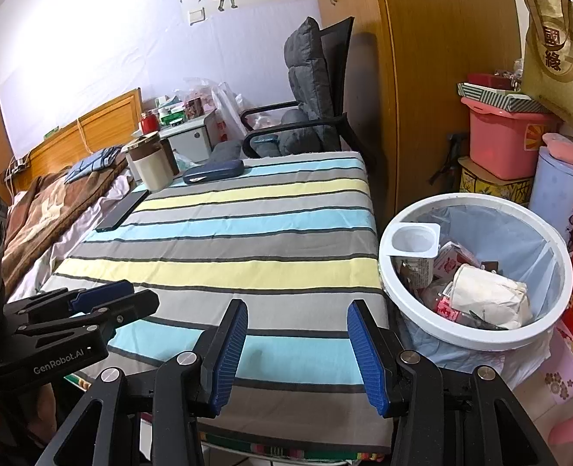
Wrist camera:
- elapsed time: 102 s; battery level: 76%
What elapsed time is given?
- 102 s
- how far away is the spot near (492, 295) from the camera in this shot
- I'd estimate 18.9 cm.
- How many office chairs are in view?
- One chair
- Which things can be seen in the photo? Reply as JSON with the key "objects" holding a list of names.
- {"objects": ["striped table", "black office chair", "white round bin", "red tub", "wooden door", "black gripper"]}
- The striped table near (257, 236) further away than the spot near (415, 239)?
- Yes.
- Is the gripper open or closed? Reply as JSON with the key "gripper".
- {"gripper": "open"}
